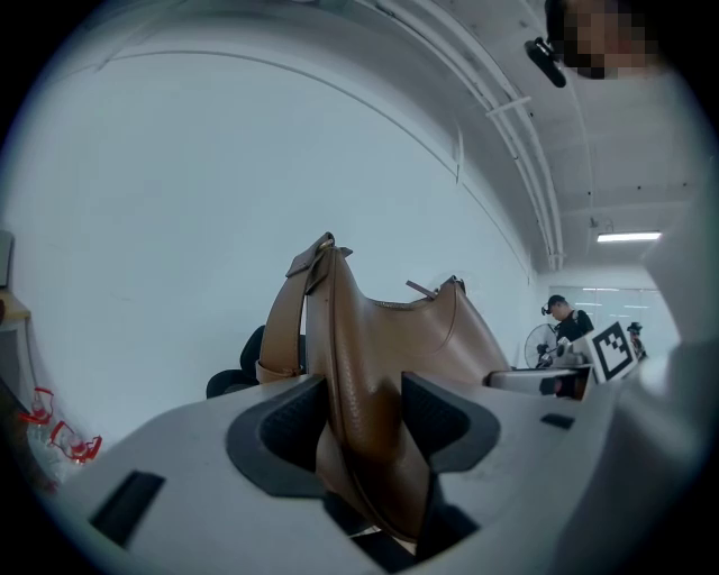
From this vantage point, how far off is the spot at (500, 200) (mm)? 1474 mm.
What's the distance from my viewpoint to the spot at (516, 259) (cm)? 172.1 cm.
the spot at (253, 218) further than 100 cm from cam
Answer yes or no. No.
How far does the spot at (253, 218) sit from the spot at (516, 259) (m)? 2.665 m.
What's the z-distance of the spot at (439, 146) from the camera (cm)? 90.7 cm.
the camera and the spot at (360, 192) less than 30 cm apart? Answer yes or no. No.
